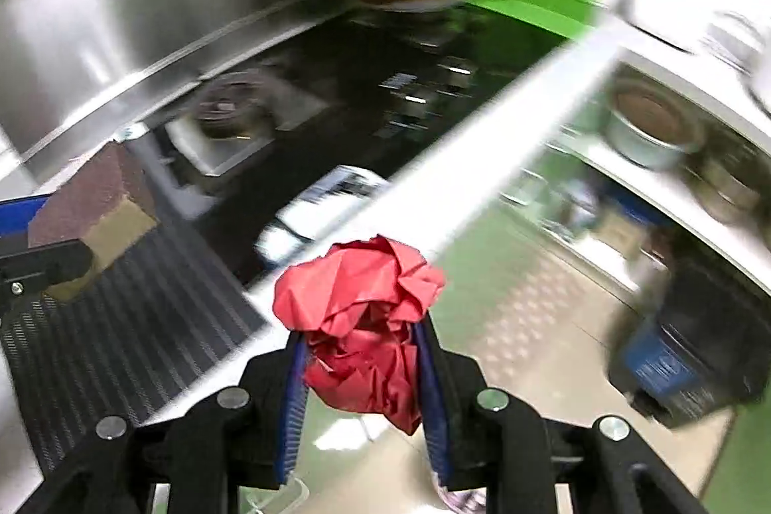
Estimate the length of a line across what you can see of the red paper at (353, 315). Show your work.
Real span ≈ 5.0 cm
Endpoints: (338, 408), (367, 240)
Apparent span = √((367 − 338)² + (408 − 240)²) = 170 px
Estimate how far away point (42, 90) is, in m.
0.472
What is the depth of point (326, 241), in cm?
41.1
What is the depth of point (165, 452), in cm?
6.7
